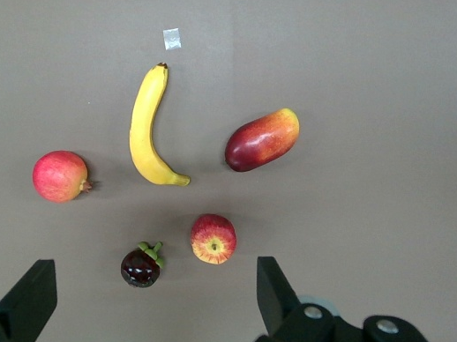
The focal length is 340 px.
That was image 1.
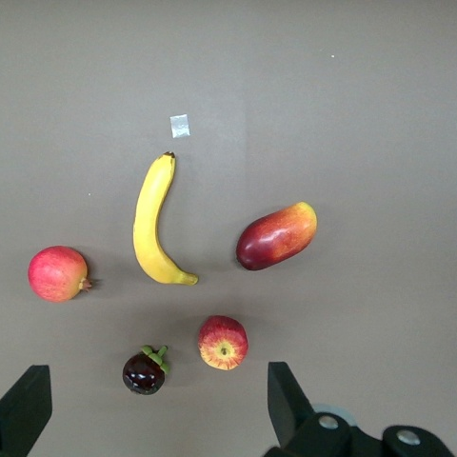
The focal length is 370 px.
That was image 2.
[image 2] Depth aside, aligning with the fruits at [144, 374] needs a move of 4.7 centimetres to the left and 16.8 centimetres down.
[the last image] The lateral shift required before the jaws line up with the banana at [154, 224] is 3.2 centimetres to the left.
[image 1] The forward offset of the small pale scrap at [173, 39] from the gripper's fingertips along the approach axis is 37.1 centimetres.
